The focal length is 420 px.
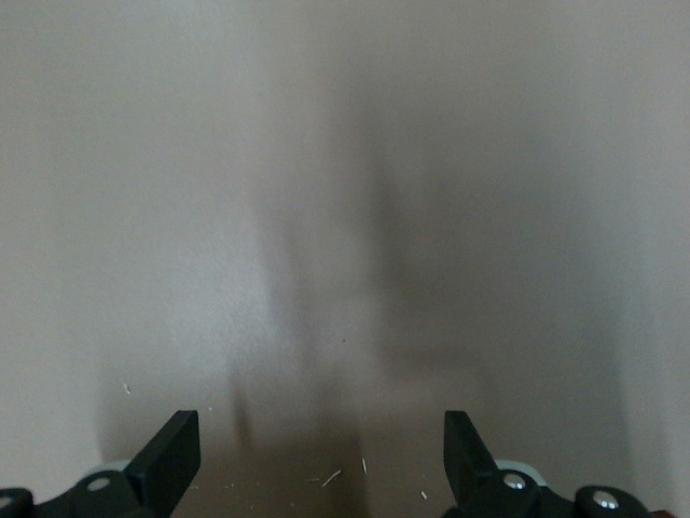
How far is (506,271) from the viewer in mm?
285

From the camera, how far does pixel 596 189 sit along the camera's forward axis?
0.285 m

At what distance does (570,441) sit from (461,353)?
102 mm

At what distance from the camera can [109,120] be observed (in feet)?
0.873

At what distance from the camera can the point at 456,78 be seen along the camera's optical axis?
0.276m

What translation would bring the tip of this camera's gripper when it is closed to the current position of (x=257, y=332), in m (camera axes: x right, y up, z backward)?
(-0.051, 0.016, -0.115)

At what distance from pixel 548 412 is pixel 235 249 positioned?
0.243m

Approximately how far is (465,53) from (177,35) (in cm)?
18.8

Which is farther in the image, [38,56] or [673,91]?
[673,91]

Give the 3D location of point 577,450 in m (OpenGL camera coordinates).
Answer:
(0.162, -0.132, -0.294)

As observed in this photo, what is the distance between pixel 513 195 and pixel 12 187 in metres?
0.328

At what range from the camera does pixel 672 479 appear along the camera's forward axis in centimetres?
29.7

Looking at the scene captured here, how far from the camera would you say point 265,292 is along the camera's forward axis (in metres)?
0.278

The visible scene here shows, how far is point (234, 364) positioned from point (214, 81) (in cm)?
18.5

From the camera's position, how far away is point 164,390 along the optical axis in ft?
0.910

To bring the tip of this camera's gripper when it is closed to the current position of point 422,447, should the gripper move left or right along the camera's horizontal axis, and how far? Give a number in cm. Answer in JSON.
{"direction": "right", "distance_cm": 6.1}

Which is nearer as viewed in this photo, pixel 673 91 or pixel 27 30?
pixel 27 30

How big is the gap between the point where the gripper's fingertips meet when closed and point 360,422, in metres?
0.131

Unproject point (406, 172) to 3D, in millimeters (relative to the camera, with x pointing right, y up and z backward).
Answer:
(39, 61, -278)

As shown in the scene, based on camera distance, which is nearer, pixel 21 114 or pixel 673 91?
pixel 21 114

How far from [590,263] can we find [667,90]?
0.129 m

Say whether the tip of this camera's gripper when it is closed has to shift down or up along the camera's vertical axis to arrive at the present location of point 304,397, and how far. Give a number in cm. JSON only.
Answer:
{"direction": "down", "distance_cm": 2.8}

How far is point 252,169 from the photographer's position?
0.895 ft

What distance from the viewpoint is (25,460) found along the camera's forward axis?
0.902ft

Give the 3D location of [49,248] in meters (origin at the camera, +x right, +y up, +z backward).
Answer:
(-0.194, 0.010, -0.269)
